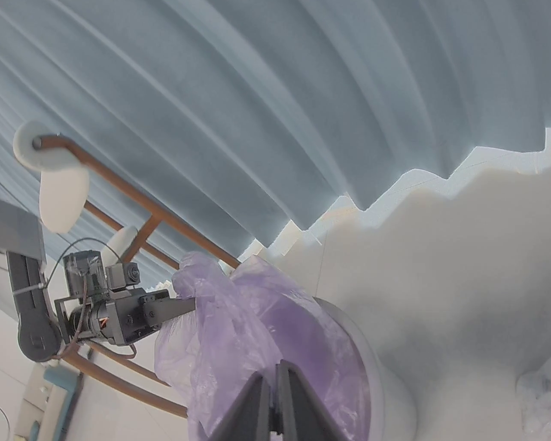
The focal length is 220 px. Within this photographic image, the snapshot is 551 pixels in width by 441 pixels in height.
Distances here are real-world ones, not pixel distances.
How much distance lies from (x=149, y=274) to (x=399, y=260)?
5.196 feet

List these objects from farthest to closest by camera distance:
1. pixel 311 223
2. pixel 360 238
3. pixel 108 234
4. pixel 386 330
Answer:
pixel 108 234, pixel 311 223, pixel 360 238, pixel 386 330

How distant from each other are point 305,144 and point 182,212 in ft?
1.661

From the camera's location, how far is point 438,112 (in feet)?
1.193

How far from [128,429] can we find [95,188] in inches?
45.34

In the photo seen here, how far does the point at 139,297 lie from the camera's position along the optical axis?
22.4cm

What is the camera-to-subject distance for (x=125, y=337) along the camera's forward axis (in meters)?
0.186

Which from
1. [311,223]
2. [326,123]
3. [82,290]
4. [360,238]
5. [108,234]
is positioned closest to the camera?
[82,290]

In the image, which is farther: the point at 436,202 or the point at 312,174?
the point at 312,174

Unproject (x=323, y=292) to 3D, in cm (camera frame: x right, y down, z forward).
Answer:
(11.8, 17.4, 51.7)

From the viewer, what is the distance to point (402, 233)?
46.8cm

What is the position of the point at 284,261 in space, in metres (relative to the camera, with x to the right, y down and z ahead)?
(0.028, 0.134, 0.726)

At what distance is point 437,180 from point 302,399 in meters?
0.609

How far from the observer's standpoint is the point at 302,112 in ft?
1.400

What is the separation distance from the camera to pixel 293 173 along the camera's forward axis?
605 millimetres

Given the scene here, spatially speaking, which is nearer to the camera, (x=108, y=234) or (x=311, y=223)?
(x=311, y=223)

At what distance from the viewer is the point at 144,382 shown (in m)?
0.867

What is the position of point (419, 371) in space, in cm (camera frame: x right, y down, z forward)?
(22.8, 22.7, 25.7)

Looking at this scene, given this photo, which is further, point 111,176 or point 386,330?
point 111,176

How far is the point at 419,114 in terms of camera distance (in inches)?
14.97

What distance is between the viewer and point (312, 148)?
0.551m

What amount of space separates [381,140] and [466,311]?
41.3 centimetres

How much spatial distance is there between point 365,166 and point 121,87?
674 mm
